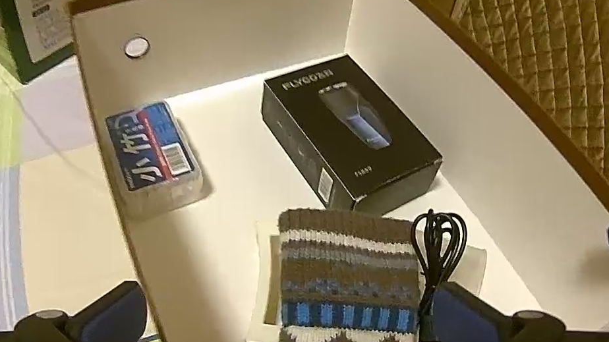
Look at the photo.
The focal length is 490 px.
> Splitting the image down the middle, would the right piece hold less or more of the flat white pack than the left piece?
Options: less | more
more
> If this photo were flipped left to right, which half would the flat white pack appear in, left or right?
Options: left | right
left
